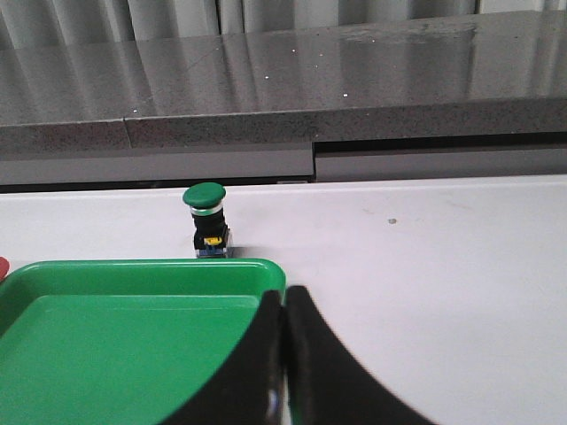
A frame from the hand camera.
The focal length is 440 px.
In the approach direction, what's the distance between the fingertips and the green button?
266 mm
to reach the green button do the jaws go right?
nope
